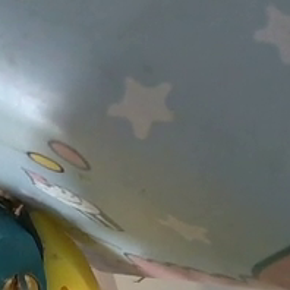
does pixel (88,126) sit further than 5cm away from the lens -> yes
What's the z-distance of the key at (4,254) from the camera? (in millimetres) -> 110mm
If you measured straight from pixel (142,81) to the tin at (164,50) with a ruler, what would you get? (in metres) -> 0.005m
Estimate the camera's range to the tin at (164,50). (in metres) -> 0.072m
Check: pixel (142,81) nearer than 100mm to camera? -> yes
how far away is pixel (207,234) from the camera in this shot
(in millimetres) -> 83mm
